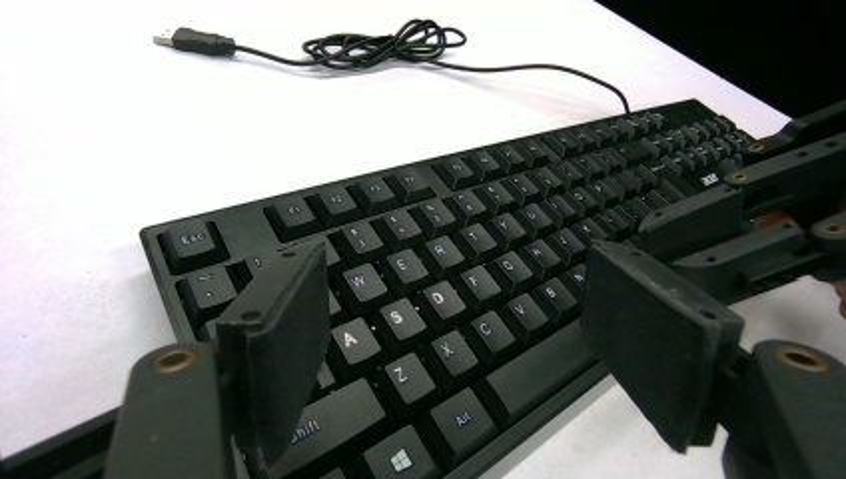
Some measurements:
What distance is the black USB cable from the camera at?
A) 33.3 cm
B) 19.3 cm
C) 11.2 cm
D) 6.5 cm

A) 33.3 cm

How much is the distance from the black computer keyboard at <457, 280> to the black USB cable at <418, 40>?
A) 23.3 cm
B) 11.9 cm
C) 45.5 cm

A) 23.3 cm

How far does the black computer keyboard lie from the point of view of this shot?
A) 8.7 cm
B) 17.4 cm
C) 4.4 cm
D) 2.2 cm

B) 17.4 cm

